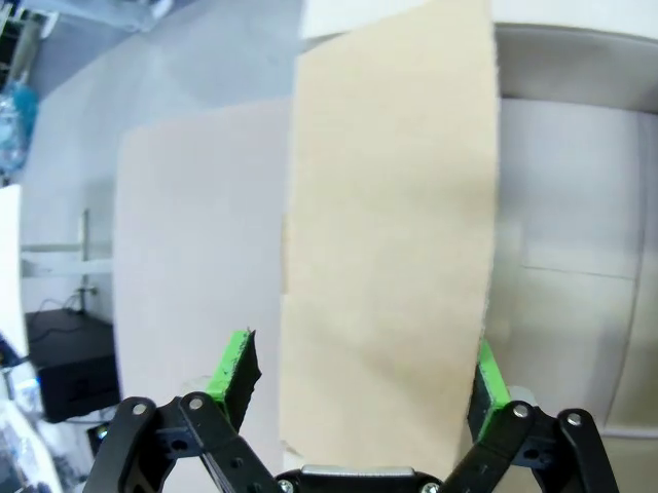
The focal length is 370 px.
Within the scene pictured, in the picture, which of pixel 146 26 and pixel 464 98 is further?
pixel 146 26

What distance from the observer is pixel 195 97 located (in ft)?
5.018

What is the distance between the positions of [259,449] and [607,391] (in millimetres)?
338

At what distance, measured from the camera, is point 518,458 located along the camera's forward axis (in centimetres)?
9.0

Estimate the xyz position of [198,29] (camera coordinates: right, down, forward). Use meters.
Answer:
(-0.636, -1.093, 1.524)

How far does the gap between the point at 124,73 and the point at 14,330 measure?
5.120 ft

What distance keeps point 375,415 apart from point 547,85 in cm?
22.8

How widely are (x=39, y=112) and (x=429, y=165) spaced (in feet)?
12.152

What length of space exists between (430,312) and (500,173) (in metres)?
0.160

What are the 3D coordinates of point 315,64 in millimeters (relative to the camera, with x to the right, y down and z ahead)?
(-8, -105, 190)

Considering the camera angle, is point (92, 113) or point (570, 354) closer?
point (570, 354)

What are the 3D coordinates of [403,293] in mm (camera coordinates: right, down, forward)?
(30, 16, 147)

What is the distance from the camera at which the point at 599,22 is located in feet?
0.411

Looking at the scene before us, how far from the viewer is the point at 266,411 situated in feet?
1.161

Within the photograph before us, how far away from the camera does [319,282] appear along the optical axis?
0.616 feet

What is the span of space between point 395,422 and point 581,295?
17.4cm

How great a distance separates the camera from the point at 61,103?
7.170 ft

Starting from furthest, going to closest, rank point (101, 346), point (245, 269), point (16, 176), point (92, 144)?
point (16, 176)
point (92, 144)
point (101, 346)
point (245, 269)

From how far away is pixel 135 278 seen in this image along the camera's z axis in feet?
1.490

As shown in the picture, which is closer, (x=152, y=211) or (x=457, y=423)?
(x=457, y=423)

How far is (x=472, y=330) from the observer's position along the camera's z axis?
121mm

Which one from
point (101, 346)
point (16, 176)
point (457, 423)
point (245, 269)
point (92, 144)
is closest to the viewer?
point (457, 423)

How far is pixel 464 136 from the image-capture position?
12.8cm
